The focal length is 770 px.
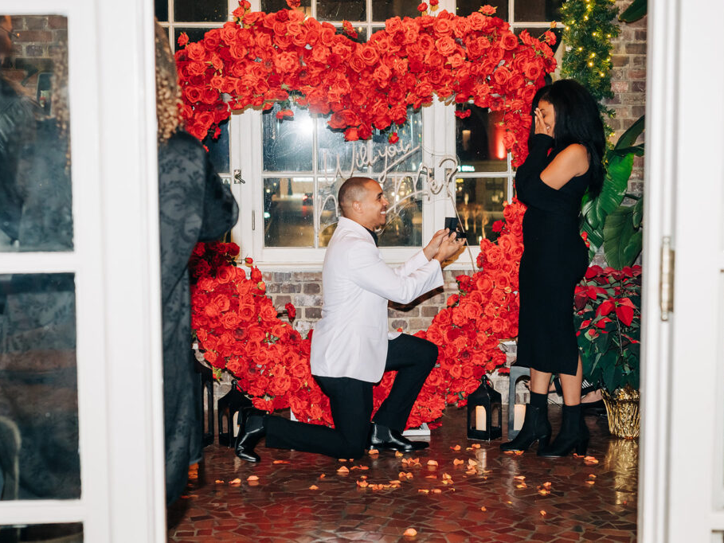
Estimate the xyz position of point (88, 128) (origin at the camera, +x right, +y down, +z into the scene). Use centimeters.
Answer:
(-51, -27, 145)

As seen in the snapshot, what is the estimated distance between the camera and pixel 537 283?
11.6 feet

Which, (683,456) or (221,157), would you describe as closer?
(683,456)

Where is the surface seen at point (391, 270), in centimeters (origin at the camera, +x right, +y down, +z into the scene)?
(14, -1, 361)

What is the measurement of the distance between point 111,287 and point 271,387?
2.43 metres

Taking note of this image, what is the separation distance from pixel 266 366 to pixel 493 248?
1.29 m

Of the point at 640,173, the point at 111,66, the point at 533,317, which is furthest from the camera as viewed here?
the point at 640,173

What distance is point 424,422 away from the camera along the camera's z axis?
4083mm

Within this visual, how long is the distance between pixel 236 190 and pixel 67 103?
3430 mm

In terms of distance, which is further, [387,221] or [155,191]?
[387,221]

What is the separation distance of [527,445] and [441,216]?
169cm

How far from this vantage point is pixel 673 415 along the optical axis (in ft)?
4.87

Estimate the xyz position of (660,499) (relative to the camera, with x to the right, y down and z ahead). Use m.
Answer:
(0.60, 0.46, 1.52)

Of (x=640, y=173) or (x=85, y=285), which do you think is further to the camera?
(x=640, y=173)

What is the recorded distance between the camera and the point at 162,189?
178 centimetres

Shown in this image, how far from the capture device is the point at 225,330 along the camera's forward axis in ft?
12.6

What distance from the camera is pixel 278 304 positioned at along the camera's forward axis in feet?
16.1

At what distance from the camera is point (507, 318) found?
3881 mm

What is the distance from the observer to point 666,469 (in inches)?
59.2

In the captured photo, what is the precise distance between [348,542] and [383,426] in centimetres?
115

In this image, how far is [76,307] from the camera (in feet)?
4.84

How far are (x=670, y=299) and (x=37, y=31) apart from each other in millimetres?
1312

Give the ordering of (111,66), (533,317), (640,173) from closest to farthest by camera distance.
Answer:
(111,66), (533,317), (640,173)
